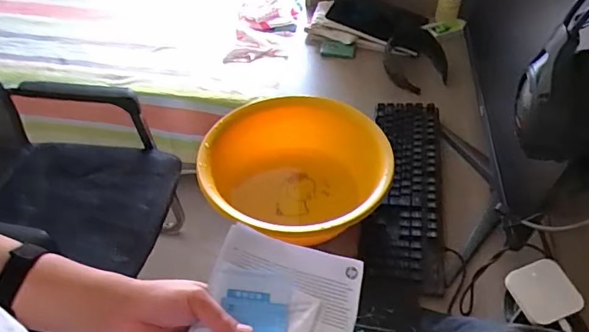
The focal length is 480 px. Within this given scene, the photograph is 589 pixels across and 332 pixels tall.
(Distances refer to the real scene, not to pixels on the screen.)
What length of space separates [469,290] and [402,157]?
11.23 inches

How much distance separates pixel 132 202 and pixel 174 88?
477mm

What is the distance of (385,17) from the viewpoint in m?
1.130

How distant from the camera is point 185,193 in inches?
66.02

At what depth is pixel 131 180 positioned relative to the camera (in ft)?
4.375

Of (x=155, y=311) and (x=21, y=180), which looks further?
(x=21, y=180)

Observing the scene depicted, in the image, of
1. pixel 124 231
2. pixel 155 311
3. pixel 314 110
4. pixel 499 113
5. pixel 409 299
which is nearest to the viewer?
pixel 155 311

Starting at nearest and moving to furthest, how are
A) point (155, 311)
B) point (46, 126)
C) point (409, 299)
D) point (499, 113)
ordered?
point (155, 311)
point (409, 299)
point (499, 113)
point (46, 126)

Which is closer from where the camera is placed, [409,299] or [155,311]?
[155,311]

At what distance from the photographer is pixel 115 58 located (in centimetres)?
175.1

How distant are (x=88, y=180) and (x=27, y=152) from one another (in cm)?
26.2

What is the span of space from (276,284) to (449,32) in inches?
38.91

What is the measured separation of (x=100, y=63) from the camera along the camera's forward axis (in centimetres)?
174.1

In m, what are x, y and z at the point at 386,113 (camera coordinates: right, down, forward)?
(0.191, -0.109, 1.000)

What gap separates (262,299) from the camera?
1.557 feet

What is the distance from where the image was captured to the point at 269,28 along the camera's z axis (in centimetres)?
181.5

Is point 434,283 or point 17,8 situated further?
point 17,8

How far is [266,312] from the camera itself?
469 mm

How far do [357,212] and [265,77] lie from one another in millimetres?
1073

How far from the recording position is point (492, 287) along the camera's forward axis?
99.8cm

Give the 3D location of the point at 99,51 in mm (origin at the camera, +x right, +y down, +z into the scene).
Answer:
(-712, -418, 1767)

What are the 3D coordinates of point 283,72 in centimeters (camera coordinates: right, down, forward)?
(-3.9, -32.0, 165.1)

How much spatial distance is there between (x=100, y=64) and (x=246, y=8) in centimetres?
58.3
